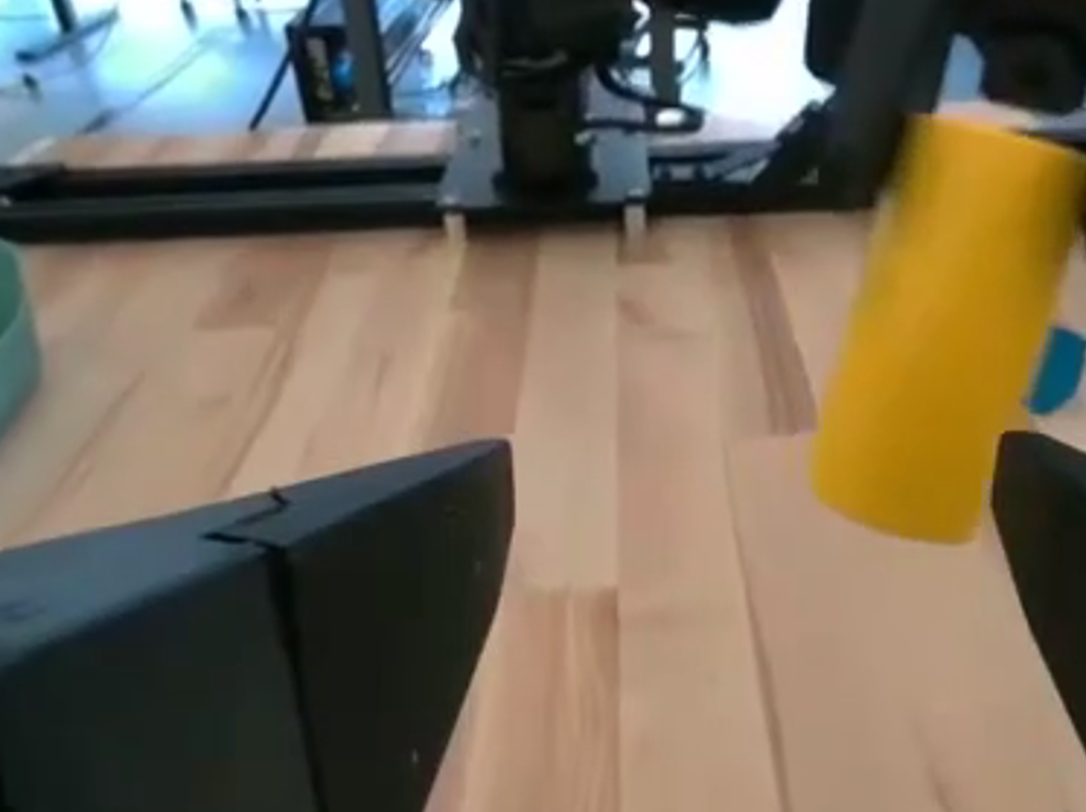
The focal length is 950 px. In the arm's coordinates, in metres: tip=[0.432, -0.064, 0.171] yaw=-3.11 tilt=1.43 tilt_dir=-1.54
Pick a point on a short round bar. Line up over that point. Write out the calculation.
Short round bar: pixel (947, 321)
Spot straight below the gripper: below the image
Offset right in the image ≈ 0.030 m
Offset up in the image ≈ 0.029 m
Image right, in the arm's axes = (cos(yaw), sin(yaw)) = (cos(-3.11), sin(-3.11)) = (-1.000, -0.032)
Image up, in the arm's axes = (-sin(yaw), cos(yaw)) = (0.032, -1.000)
Move = offset right · image right + offset up · image up = 0.030 · (-1.000, -0.032) + 0.029 · (0.032, -1.000) = (-0.029, -0.030) m
Goal = tip + move = (0.432, -0.064) + (-0.029, -0.030) = (0.403, -0.094) m
Length of the move = √((-0.029)² + (-0.030)²) = 0.042 m
Already lined up (within 0.02 m)? 0.042 ≥ 0.02, so no
